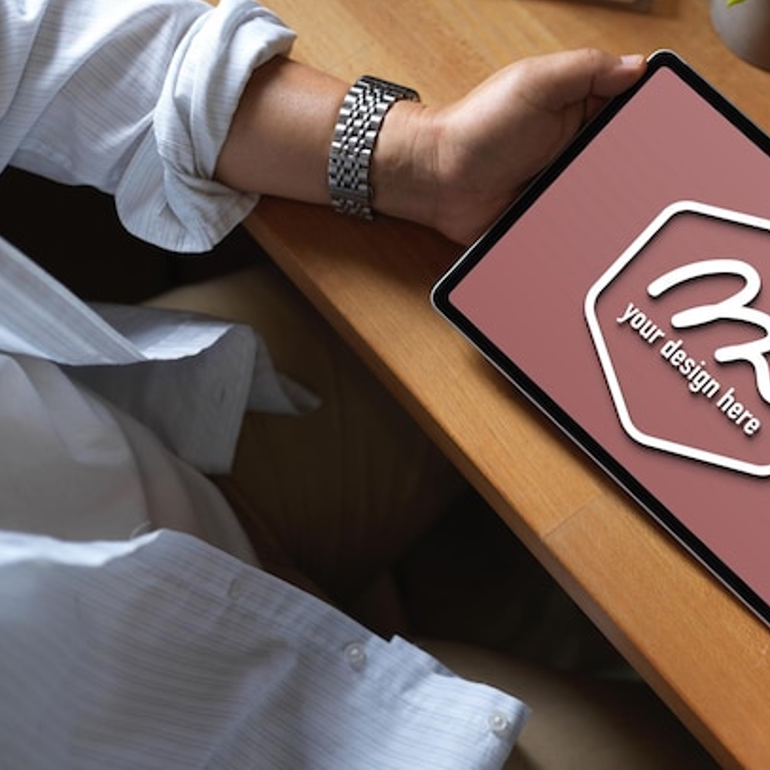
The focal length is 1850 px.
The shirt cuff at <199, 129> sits 39.3 inches from the camera.
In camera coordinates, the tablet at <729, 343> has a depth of 38.2 inches.
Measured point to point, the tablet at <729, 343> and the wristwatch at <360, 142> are 8.9 inches apart.
